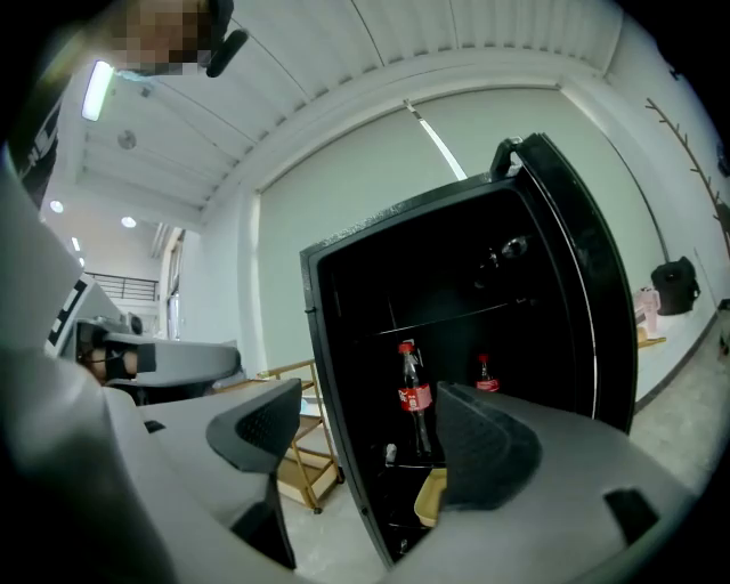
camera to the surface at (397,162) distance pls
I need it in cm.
104.2

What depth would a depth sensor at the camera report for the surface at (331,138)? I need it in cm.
128.3

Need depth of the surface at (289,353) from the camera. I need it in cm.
119.9

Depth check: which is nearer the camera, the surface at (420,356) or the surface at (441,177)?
surface at (420,356)

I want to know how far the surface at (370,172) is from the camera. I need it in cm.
111.3

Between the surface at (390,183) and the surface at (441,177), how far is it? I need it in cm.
33.8

